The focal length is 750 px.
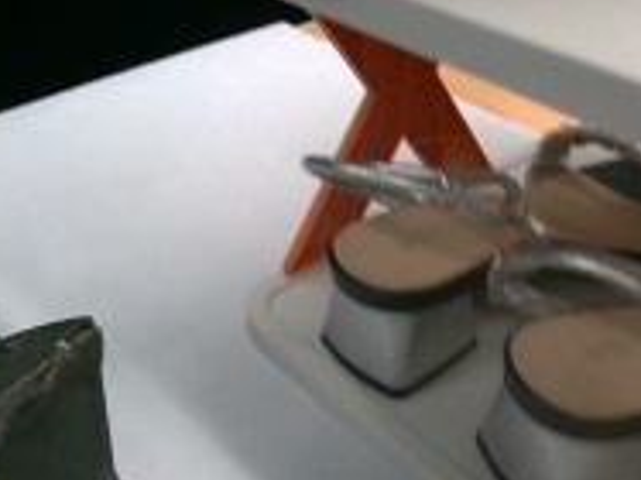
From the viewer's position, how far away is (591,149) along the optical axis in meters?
0.41

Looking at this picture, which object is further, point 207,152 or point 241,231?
point 207,152

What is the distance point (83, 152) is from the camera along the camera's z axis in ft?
1.55

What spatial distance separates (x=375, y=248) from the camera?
0.942ft

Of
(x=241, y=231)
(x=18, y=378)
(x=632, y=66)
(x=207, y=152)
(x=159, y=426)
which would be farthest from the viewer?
(x=207, y=152)

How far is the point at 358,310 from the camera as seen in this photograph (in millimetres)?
282

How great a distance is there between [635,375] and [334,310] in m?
0.12

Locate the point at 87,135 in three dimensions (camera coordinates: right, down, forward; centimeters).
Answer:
(-14.3, -6.4, 48.9)

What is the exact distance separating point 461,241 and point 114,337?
0.16 meters

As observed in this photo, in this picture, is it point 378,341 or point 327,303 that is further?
point 327,303

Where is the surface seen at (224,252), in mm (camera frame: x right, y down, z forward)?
(-47, 7, 386)

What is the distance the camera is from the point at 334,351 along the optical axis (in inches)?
12.11

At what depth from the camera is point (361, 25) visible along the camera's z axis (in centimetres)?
19.3

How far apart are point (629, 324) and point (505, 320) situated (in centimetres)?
8.2

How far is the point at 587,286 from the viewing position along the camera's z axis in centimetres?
27.1

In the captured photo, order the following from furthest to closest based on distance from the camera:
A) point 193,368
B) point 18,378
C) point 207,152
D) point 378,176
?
point 207,152 → point 193,368 → point 378,176 → point 18,378

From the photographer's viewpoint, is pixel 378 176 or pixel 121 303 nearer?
pixel 378 176

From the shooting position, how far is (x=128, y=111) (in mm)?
513

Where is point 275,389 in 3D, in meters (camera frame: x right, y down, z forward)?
(-0.018, 0.062, 0.309)

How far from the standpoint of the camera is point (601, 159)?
405 millimetres

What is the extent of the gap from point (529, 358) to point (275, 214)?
207 millimetres

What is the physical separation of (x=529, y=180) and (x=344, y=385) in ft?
0.53

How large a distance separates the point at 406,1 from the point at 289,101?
1.131 feet
